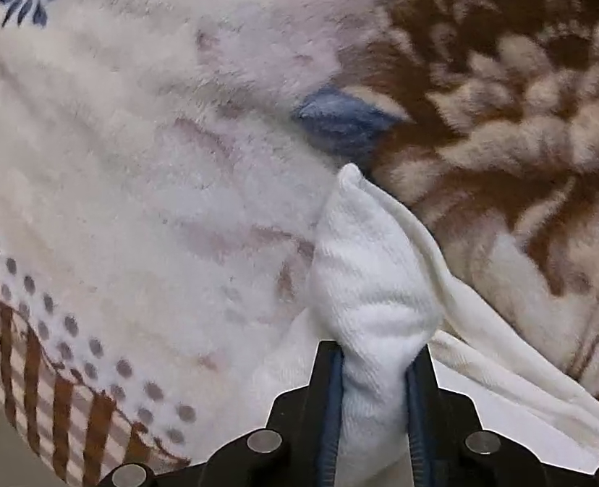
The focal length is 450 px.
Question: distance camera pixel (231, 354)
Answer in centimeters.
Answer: Approximately 21.3 centimeters.

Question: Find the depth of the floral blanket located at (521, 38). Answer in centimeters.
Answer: Approximately 14.5 centimeters.

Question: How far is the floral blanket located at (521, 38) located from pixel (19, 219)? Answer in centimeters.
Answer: Approximately 30.0 centimeters.

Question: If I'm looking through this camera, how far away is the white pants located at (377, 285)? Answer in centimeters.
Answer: Approximately 13.1 centimeters.

